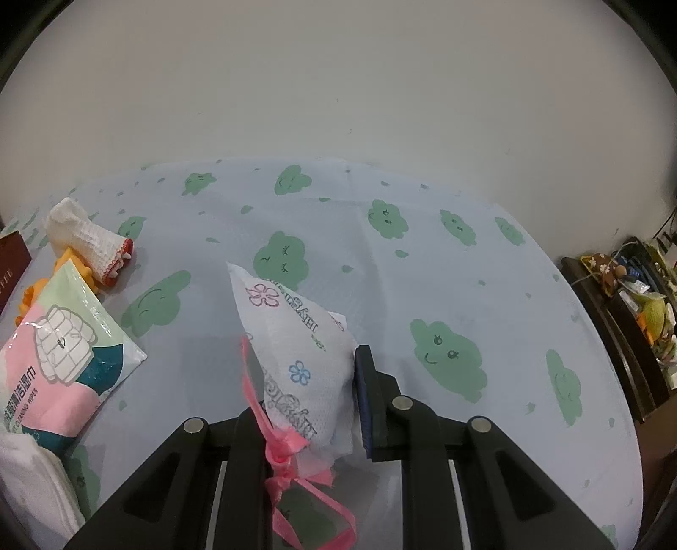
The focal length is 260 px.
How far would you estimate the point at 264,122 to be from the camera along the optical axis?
27.9cm

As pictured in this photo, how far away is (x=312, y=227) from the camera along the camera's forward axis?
0.200 metres

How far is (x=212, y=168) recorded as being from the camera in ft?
0.874

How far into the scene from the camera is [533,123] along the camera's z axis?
10.22 inches

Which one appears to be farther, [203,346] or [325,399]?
[203,346]

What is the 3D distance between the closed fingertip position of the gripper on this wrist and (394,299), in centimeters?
4.6

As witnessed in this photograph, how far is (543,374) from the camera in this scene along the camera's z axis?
0.374 feet

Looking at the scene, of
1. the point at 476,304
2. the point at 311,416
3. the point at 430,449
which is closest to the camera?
the point at 430,449

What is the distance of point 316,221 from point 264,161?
0.485 feet

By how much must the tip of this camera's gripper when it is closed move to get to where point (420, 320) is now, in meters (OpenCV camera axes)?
(0.044, -0.017, 0.011)

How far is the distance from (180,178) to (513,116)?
0.464 metres

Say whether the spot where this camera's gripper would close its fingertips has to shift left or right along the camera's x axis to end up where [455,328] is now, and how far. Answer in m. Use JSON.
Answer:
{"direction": "right", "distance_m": 0.064}

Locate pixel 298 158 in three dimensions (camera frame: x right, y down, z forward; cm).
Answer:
(-5.3, -15.9, 29.5)

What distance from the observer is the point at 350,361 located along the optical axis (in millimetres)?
102

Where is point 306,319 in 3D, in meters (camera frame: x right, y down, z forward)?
(-0.013, 0.013, 0.097)

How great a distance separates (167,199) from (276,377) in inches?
9.58

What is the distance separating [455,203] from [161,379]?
0.297 m

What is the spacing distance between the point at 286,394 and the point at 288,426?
0.035 feet

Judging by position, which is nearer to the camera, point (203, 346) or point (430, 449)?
point (430, 449)

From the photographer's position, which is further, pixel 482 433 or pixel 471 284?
pixel 471 284

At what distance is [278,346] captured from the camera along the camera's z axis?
8.4 cm

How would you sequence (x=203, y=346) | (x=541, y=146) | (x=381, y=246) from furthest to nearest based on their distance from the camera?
1. (x=541, y=146)
2. (x=381, y=246)
3. (x=203, y=346)

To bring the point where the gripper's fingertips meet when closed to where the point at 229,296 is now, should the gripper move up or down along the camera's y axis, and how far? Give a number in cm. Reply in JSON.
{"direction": "up", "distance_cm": 3.0}

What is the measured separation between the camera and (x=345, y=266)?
16.9 cm

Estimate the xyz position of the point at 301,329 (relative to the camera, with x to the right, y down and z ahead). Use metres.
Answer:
(-0.014, 0.016, 0.093)

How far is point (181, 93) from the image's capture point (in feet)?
0.745

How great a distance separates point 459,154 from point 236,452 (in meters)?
0.402
